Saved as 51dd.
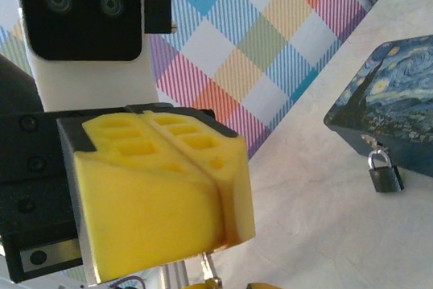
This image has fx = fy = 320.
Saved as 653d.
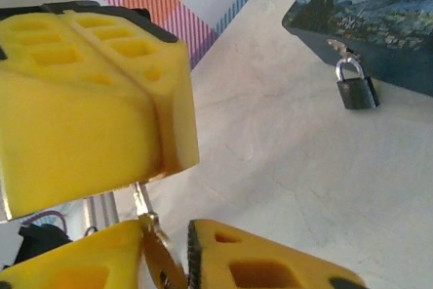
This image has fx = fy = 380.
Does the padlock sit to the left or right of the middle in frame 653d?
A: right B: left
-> A
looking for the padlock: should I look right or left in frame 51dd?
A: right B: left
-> A
